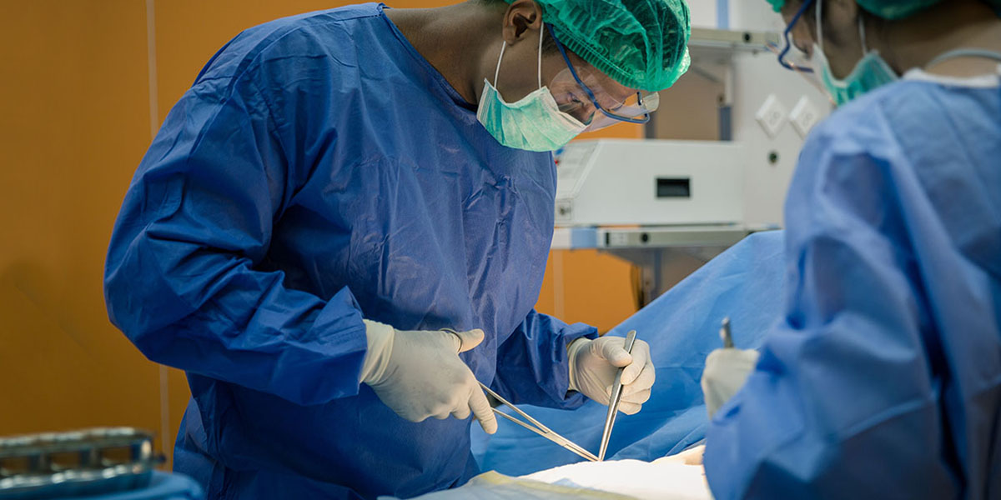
Prompt: How far off is the surgical face mask near x=526, y=115 from the eyeglasses near x=597, y=96? In cm, please.
Response: roughly 9 cm

Prompt: How long is the metal forceps near x=615, y=399, as best you can tell? In cm, please.
Response: 18 cm, roughly.

Prompt: What depth would a depth sensor at the camera report for the surgical scissors near x=539, y=427? In cm, please.
Response: Maybe 161 cm.

Prompt: Could you tell me the width of the white latex glove near x=425, y=374? In cm, please.
Response: It's about 11 cm across.

Prompt: Tell me how wide the surgical face mask near x=526, y=115 is. In cm, please.
Response: Around 15 cm, I'd say.

Prompt: Tell which is farther away: the white latex glove near x=425, y=374 or the metal forceps near x=615, y=399.
Response: The metal forceps, I'd say.

Prompt: Is the metal forceps near x=615, y=399's width bigger than 4 cm?
Response: nope

Prompt: how far is the metal forceps near x=615, y=399 from the surgical scissors near x=539, y=427 in real life
In cm, please.
Response: I get 11 cm.

